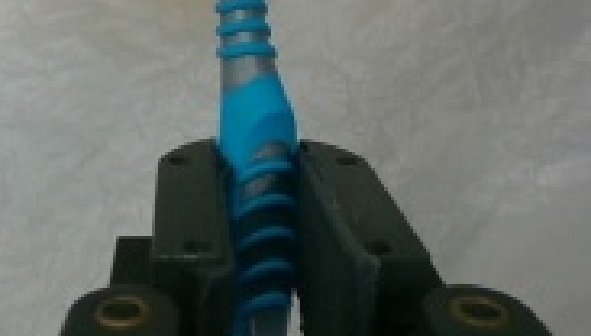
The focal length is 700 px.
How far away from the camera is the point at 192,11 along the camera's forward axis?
0.208 meters

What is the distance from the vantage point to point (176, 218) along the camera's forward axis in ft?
0.272

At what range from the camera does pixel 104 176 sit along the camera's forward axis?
0.629 ft

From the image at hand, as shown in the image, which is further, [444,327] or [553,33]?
[553,33]

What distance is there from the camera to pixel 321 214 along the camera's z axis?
0.285 ft

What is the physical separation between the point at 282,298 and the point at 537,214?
4.67 inches

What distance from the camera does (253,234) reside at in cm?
9.4

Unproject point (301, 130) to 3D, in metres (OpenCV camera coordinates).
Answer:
(0.001, -0.010, 0.198)

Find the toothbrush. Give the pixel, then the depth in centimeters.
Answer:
(253,111), 9.5 centimeters

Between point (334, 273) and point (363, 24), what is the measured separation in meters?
0.139

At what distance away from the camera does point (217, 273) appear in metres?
0.074

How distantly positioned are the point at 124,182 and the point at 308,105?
0.184ft

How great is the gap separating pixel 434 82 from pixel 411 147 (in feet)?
0.068

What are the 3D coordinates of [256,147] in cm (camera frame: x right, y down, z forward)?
(-0.6, -0.3, 9.5)

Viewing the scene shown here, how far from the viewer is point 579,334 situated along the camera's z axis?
7.26 inches

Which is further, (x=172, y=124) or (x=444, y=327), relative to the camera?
(x=172, y=124)

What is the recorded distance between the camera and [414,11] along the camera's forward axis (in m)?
0.210

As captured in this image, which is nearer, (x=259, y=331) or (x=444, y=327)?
(x=444, y=327)
